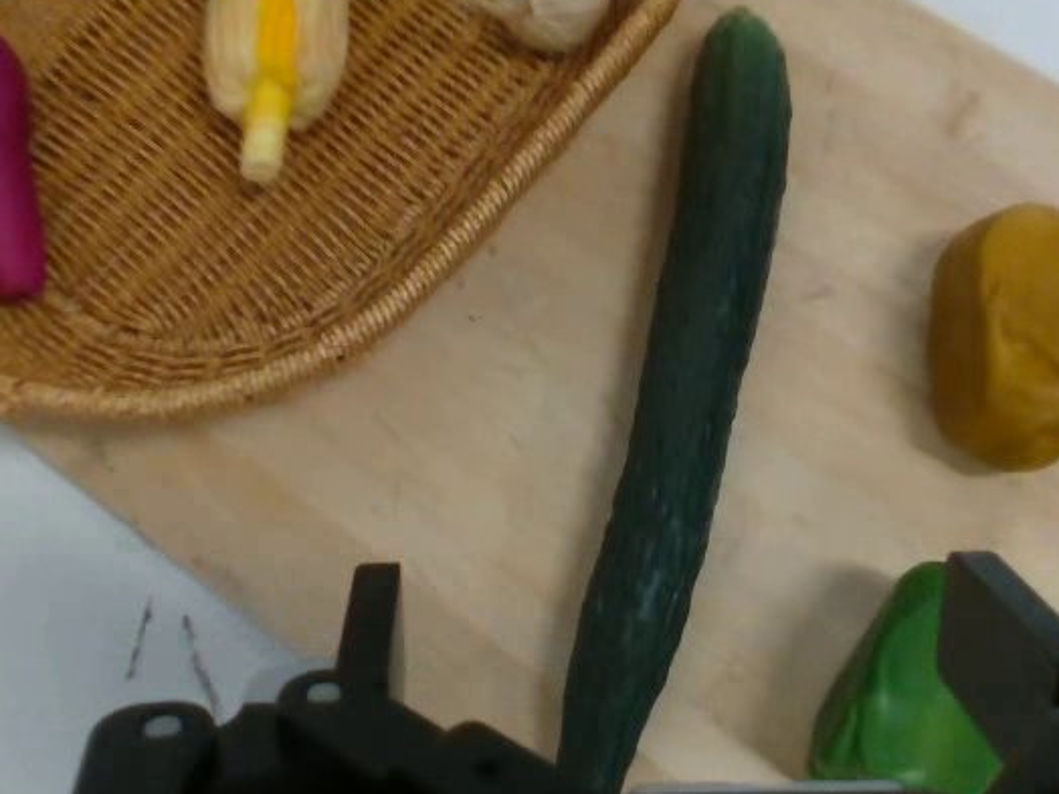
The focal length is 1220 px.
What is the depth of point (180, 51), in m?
0.51
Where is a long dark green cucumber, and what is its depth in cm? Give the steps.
Position in the image: (680, 397)
Opposite edges: (638, 394), (735, 414)
Apparent size = √((735 − 638)² + (414 − 394)²) = 99 px
Real size ≈ 3.4 cm
Depth = focal length × real size / apparent size = 1220 × 3.4 / 99 = 41.9 cm
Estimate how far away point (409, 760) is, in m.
0.12
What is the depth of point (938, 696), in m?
0.37
